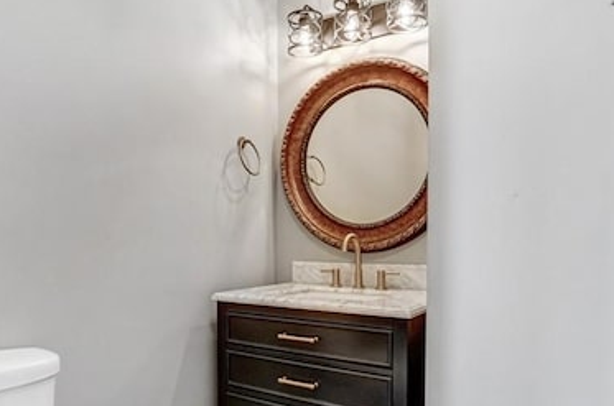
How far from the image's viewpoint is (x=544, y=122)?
1074 millimetres

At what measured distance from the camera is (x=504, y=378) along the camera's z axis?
108 cm

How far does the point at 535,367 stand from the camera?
105 centimetres

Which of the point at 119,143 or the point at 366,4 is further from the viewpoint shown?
the point at 366,4

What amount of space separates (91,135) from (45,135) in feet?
0.52

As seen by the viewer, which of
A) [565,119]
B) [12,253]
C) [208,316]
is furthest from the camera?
[208,316]

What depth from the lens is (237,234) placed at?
2.22 metres

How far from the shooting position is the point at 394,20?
2120 mm

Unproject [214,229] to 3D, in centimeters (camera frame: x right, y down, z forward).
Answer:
(-40, 12, 208)

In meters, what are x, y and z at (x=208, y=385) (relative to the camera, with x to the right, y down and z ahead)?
(-0.42, 0.78, 2.01)

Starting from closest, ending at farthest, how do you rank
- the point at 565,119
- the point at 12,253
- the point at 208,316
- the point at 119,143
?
the point at 565,119 → the point at 12,253 → the point at 119,143 → the point at 208,316

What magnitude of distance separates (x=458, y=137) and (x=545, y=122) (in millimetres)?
181

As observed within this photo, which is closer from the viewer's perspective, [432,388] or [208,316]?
[432,388]

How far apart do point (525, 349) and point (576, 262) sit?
0.22 m

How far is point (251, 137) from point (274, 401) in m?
1.21

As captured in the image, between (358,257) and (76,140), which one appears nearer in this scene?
(76,140)

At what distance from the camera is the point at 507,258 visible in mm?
1093

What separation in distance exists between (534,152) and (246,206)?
1.44 m

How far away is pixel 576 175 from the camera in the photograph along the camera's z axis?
1.04m

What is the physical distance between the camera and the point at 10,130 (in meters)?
1.35

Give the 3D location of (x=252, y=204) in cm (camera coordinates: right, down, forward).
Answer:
(-27, 1, 233)

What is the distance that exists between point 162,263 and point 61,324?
44 centimetres

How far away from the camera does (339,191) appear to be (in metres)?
2.31
